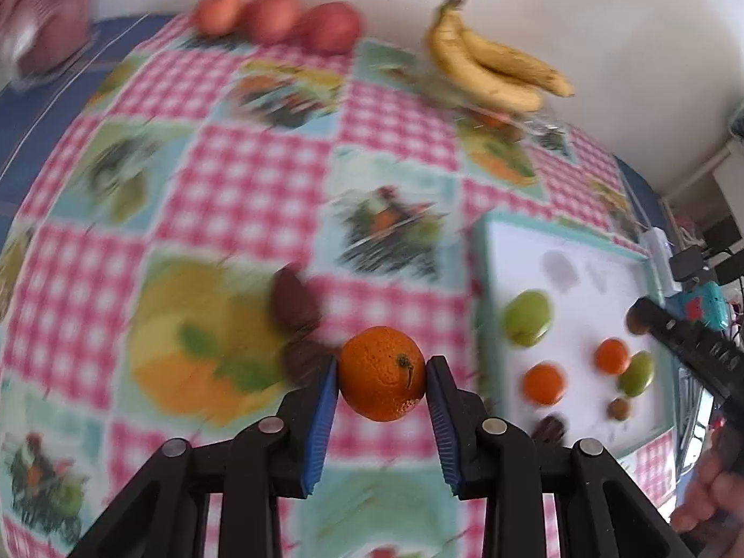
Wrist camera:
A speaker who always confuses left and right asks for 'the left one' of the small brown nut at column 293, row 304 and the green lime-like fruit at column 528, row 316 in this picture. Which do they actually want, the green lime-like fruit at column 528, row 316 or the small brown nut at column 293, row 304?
the green lime-like fruit
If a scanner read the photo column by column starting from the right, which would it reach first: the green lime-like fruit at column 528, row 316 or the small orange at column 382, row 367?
the green lime-like fruit
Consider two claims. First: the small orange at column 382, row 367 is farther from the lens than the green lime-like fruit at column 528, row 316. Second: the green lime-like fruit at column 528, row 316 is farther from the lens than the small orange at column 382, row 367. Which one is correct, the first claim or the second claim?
the second claim
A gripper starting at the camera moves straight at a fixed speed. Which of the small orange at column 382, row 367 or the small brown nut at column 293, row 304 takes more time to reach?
the small brown nut
